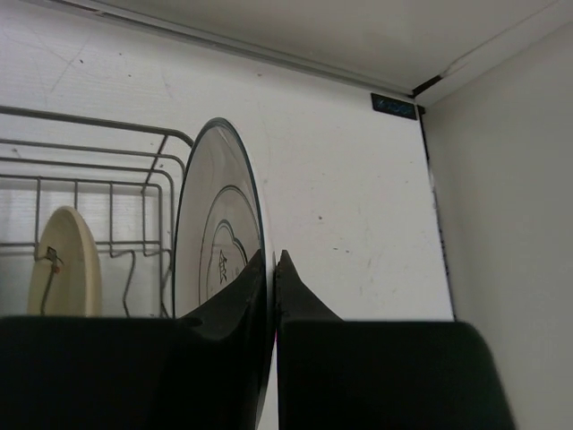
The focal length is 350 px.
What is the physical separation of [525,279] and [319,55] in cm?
47.7

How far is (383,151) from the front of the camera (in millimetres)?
578

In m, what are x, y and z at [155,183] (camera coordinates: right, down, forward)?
(-0.147, -0.041, 0.390)

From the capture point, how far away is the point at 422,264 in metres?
0.57

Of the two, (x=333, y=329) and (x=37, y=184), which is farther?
(x=37, y=184)

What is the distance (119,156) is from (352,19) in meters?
0.35

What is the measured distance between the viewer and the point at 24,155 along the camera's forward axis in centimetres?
33.5

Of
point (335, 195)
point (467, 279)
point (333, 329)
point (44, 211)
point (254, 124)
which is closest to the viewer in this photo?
point (333, 329)

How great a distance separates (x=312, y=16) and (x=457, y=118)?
0.35 metres

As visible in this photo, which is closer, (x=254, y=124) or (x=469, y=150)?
(x=254, y=124)

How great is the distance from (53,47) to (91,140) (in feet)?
0.36

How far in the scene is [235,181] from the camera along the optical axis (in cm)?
18.6

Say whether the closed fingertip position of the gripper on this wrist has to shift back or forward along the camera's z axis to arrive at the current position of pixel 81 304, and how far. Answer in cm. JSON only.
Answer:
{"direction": "forward", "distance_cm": 7.2}

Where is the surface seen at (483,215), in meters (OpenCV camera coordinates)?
(0.345, -0.009, 0.608)

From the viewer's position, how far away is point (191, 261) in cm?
23.6

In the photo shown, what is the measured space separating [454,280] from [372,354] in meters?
0.70

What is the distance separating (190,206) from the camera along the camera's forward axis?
0.754 ft

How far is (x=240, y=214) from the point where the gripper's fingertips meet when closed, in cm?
4.3

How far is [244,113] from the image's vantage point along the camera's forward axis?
18.34 inches

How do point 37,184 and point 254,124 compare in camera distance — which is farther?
point 254,124

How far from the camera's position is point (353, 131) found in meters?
0.56

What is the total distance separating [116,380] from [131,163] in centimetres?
39.2

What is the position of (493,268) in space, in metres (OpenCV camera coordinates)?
(0.352, 0.082, 0.592)

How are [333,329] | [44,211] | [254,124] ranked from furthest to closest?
[254,124] > [44,211] > [333,329]

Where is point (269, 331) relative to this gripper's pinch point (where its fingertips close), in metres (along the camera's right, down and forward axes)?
(0.001, 0.021, -0.032)

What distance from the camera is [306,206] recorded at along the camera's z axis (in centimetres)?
48.2

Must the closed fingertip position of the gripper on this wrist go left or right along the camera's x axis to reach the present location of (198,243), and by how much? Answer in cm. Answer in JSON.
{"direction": "left", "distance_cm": 5.1}
